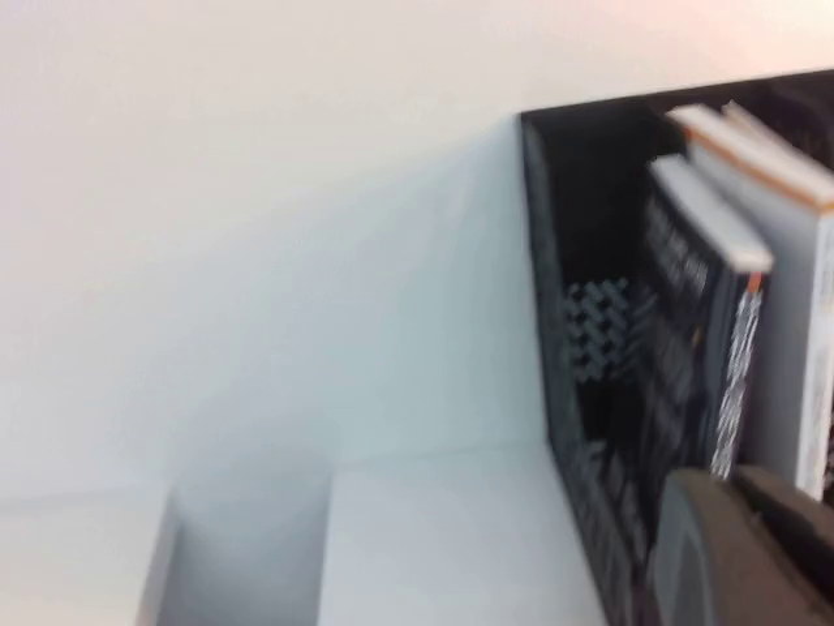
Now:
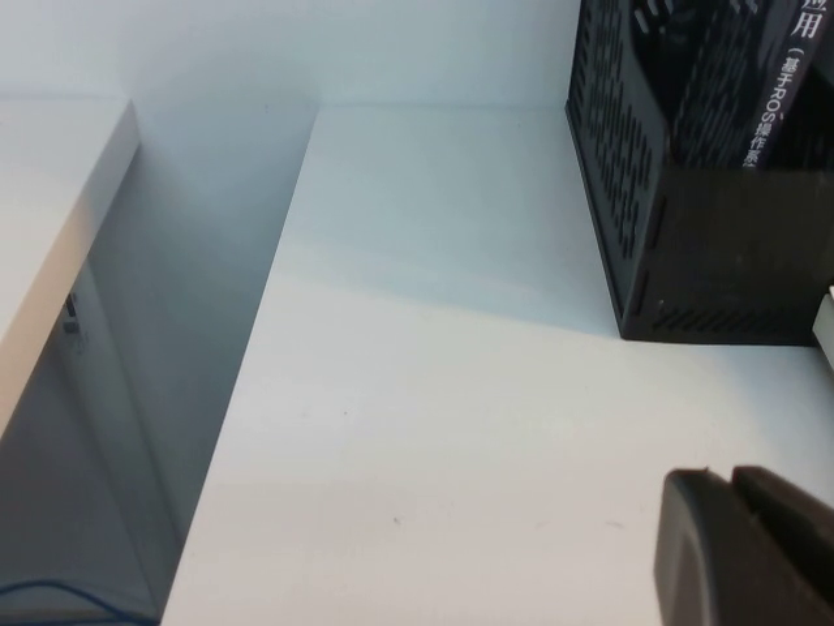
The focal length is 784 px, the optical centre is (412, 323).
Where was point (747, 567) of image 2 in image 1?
on the gripper
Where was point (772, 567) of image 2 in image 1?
on the gripper
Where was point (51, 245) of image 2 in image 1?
out of view
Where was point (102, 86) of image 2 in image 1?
[145, 483]
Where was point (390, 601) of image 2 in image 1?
out of view
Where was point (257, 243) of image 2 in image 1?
[291, 585]
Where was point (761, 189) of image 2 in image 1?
hidden
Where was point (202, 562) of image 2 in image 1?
out of view
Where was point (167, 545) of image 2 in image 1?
out of view
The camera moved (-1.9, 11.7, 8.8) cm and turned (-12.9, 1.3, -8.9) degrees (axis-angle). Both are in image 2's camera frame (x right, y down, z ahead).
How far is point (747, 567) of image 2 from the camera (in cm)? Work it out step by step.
In image 1: it moves with the camera, so can't triangulate
Estimated depth ~ 8.3 cm
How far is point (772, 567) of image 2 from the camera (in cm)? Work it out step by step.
In image 1: it moves with the camera, so can't triangulate
Estimated depth ~ 8.3 cm
